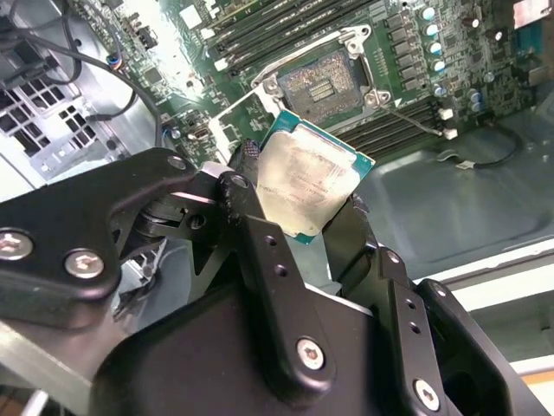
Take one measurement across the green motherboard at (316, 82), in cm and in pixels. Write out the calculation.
True size ≈ 31.6 cm
Opposite edges: (137, 82), (528, 82)
Size in the image = 528 - 137 = 391 px
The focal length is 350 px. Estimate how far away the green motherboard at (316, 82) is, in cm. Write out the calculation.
Depth = focal length × true size / size in the image = 350 × 31.6 / 391 = 28.3 cm
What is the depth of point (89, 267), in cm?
6.0
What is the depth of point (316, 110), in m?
0.295
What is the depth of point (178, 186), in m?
0.100
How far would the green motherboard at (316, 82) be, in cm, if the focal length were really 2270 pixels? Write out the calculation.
Depth = focal length × true size / size in the image = 2270 × 31.6 / 391 = 183.5 cm
